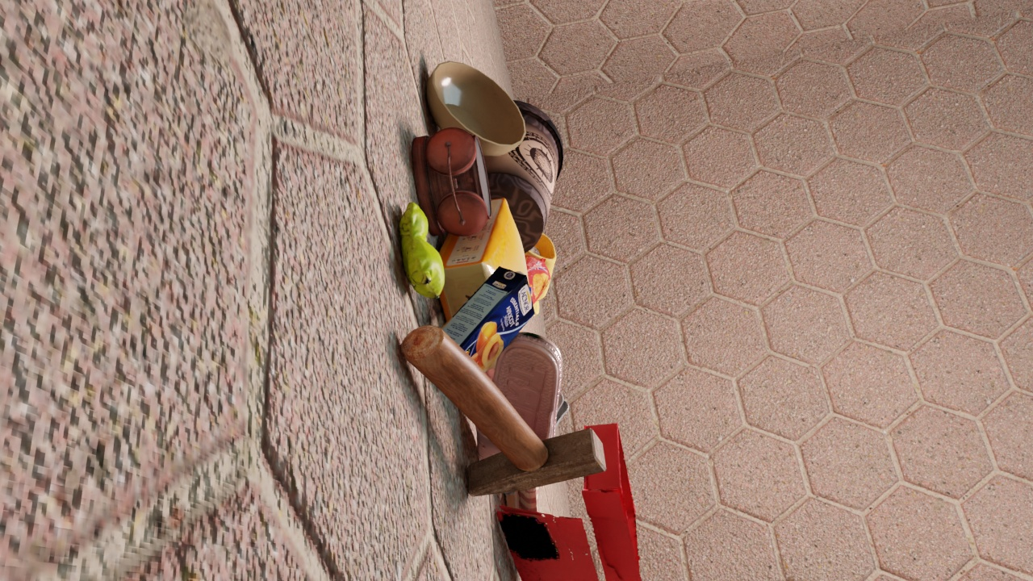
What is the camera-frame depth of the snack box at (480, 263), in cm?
93.2
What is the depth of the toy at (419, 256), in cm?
70.3
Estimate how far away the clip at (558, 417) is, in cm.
108.4
